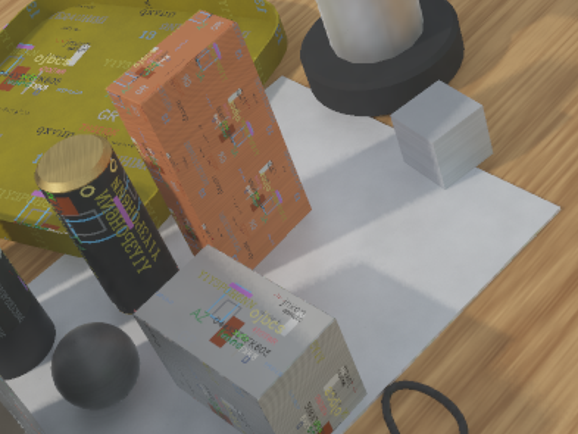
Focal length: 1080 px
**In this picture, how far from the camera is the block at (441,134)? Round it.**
I'd estimate 74cm.

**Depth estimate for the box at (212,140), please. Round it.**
Its depth is about 70cm.

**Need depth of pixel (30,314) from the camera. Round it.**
Somewhere near 76cm.

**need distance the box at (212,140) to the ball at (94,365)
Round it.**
~16cm

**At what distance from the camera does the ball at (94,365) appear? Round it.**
Approximately 69cm.

